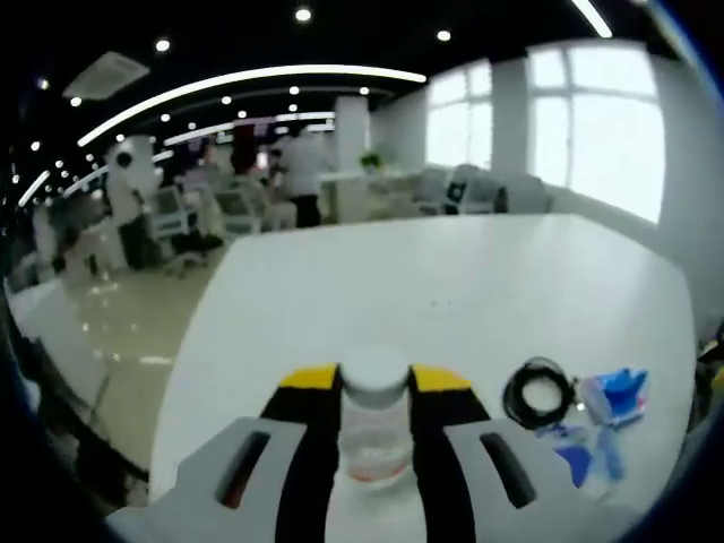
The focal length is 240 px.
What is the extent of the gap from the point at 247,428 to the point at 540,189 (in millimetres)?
1922

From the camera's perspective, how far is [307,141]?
6.990 feet

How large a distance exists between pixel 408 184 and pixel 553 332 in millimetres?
2909

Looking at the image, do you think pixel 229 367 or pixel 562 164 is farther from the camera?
pixel 562 164

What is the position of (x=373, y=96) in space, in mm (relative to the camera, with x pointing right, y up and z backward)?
(58, 4298, -5027)

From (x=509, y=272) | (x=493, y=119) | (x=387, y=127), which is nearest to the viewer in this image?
(x=509, y=272)

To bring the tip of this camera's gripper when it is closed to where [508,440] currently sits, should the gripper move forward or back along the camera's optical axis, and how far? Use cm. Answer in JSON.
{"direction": "back", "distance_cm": 8.1}

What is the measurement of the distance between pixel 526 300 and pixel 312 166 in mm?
2295

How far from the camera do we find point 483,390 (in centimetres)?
25.9

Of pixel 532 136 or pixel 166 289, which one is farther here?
pixel 532 136

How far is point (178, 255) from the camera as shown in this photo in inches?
85.38

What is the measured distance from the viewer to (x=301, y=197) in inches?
93.55

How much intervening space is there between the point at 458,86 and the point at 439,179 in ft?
7.02

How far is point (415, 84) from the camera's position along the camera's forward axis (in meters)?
3.94

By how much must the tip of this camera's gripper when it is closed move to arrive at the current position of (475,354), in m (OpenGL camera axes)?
(0.158, -0.082, -0.195)

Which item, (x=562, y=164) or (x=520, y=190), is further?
(x=562, y=164)

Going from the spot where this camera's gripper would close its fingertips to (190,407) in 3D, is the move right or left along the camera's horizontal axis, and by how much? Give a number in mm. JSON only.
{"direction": "left", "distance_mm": 235}

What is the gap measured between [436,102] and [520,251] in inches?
163.60

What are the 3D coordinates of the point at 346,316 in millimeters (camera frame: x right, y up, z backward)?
(-43, -87, -413)

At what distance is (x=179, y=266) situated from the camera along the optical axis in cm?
225.0

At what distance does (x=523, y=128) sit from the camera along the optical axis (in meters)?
2.12

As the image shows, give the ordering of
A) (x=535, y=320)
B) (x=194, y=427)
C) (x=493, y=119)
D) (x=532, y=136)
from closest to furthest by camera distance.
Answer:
(x=194, y=427) → (x=535, y=320) → (x=532, y=136) → (x=493, y=119)

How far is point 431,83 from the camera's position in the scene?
11.483 feet

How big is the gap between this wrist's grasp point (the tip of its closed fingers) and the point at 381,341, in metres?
0.24

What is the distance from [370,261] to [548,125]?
274.7cm

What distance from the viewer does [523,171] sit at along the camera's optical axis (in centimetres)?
231.2

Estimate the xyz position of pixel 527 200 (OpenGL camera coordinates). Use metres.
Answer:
(1.046, 0.438, -1.329)
